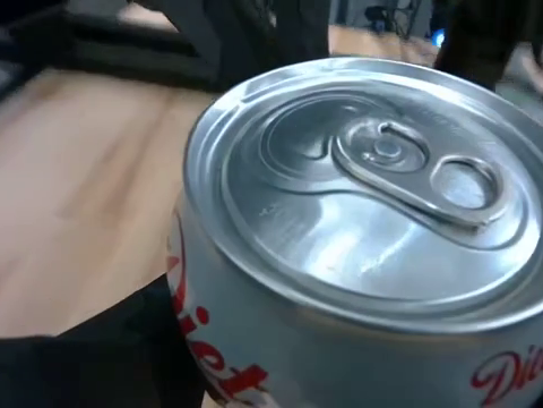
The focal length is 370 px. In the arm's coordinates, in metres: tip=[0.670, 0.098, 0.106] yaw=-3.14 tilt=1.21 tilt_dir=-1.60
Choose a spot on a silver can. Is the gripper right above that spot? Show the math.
Silver can: at (384, 238)
Where the gripper would land: (347, 263)
Error right in the picture ≈ -0.003 m
Error up in the picture ≈ -0.028 m (as if seen from straight overhead; perspective puts the point's pixel above the landing spot)
Picture right, in the arm's axes = (cos(yaw), sin(yaw)) = (cos(-3.14), sin(-3.14)) = (-1.000, -0.002)
Picture up, in the arm's axes = (-sin(yaw), cos(yaw)) = (0.002, -1.000)
Move = error right · picture right + error up · picture up = -0.003 · (-1.000, -0.002) + (-0.028) · (0.002, -1.000) = (0.003, 0.028) m
Goal = tip + move = (0.670, 0.098) + (0.003, 0.028) = (0.673, 0.126) m
Distance to move = √(0.003² + 0.028²) = 0.028 m
Lined up (within 0.02 m)? 0.028 ≥ 0.02, so no
